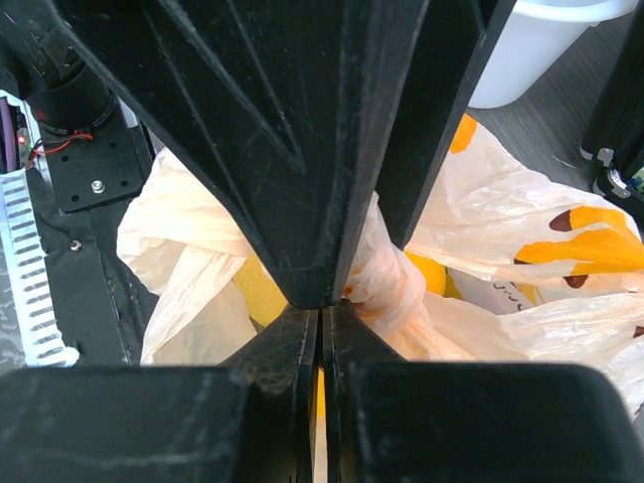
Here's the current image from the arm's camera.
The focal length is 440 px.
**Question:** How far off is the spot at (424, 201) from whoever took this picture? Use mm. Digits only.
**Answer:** 108

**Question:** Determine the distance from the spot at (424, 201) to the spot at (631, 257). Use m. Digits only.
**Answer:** 0.063

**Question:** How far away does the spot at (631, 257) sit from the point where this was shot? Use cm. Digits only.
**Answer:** 11.8

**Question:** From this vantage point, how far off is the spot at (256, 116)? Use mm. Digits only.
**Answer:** 75

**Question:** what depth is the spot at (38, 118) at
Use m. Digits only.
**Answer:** 0.366

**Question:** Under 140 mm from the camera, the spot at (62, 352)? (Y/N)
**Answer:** N.

